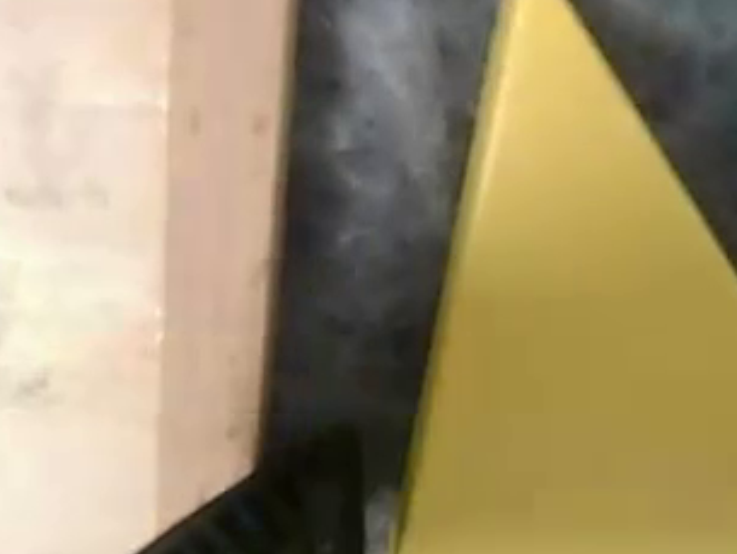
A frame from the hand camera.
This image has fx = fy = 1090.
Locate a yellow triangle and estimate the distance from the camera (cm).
x=602, y=419, 10.8 centimeters
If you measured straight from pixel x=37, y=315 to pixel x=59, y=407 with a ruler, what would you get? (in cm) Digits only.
1.1
